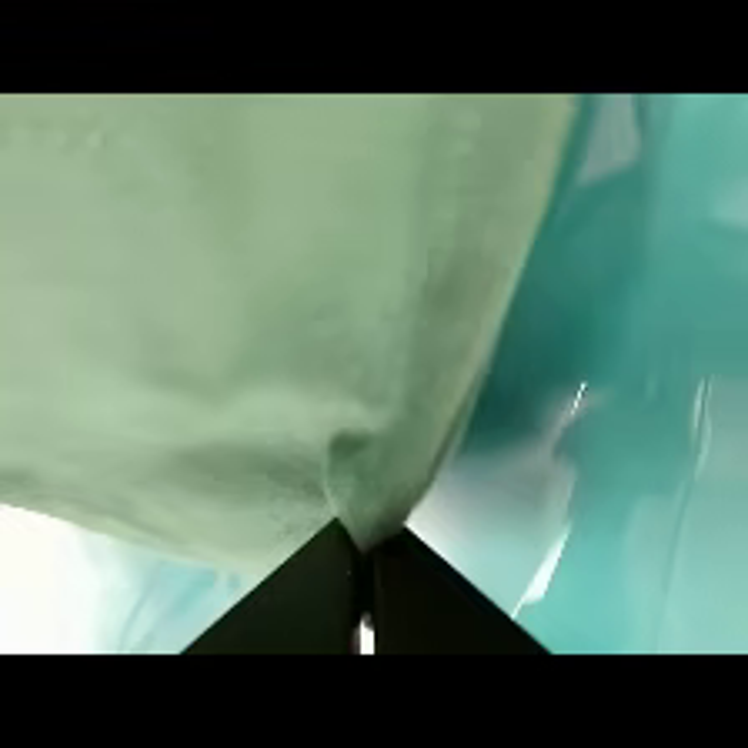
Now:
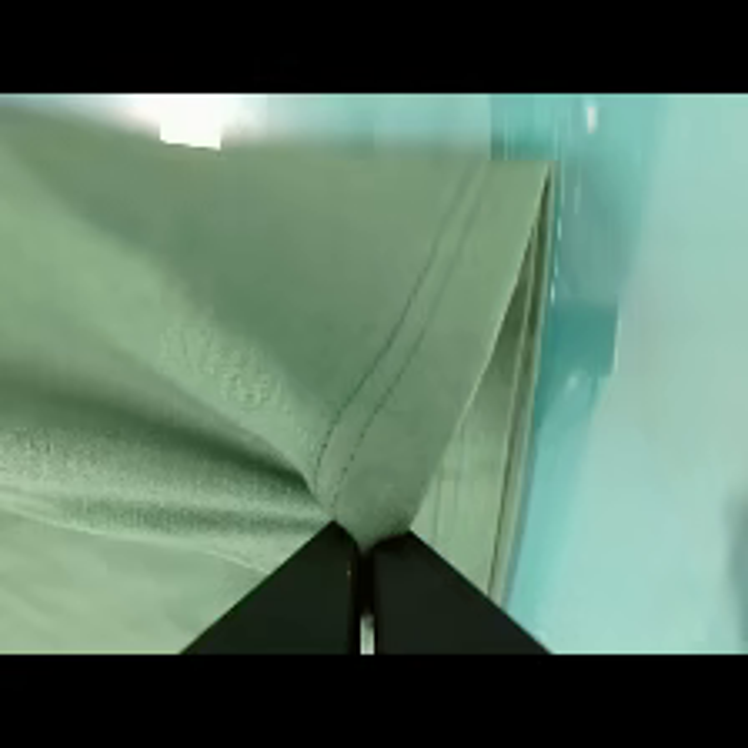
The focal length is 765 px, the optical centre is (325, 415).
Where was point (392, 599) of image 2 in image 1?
on the gripper
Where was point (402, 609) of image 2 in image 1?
on the gripper
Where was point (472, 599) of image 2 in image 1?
on the gripper
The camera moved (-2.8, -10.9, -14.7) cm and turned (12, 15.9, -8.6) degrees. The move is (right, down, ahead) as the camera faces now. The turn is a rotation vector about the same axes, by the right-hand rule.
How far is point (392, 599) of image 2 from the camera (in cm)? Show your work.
Match in image 1: it moves with the camera, so can't triangulate
Depth ≈ 12.6 cm
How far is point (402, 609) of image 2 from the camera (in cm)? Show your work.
Match in image 1: it moves with the camera, so can't triangulate
Depth ≈ 12.2 cm
